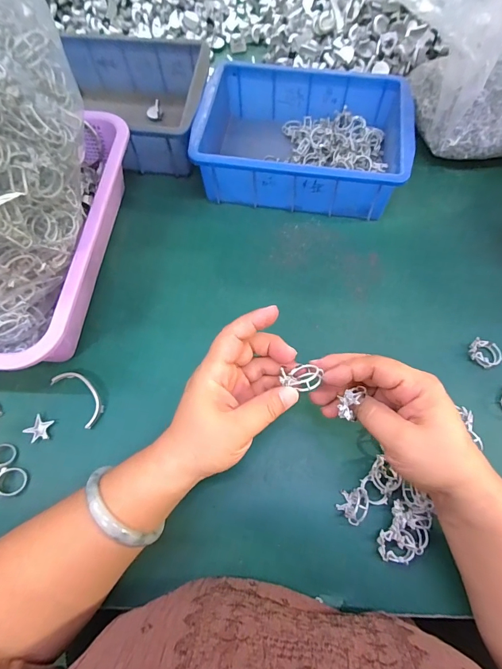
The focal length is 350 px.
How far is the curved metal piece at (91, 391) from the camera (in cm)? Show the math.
Endpoints: (58, 374), (97, 422)
Actual size ≈ 6.0 cm
Size in pixels = √((97 − 58)² + (422 − 374)²) = 62 px
Depth = focal length × actual size / size in pixels = 350 × 6.0 / 62 = 33.9 cm
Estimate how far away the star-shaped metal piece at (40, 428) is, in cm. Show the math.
Endpoints: (52, 420), (31, 443)
Actual size ≈ 2.9 cm
Size in pixels = √((52 − 31)² + (443 − 420)²) = 31 px
Depth = focal length × actual size / size in pixels = 350 × 2.9 / 31 = 32.7 cm
